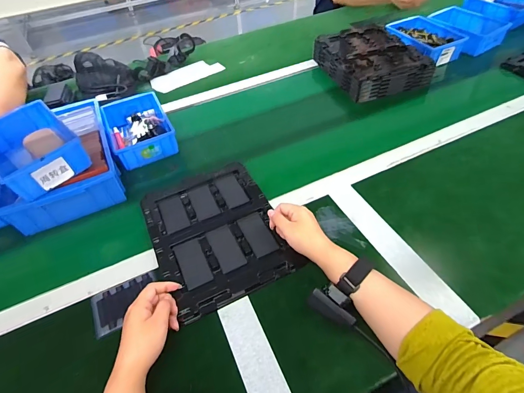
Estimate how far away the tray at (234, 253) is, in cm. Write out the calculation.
Endpoints: (179, 322), (307, 259)
Real span ≈ 25.5 cm
Span in the image = √((307 - 179)² + (322 - 259)²) = 143 px
Focal length ≈ 320 px
Distance = focal length · real span / span in the image = 320 · 25.5 / 143 = 57.1 cm
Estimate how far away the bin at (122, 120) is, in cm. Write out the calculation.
Endpoints: (128, 96), (150, 163)
Real span ≈ 16.8 cm
Span in the image = √((150 - 128)² + (163 - 96)²) = 71 px
Distance = focal length · real span / span in the image = 320 · 16.8 / 71 = 75.7 cm
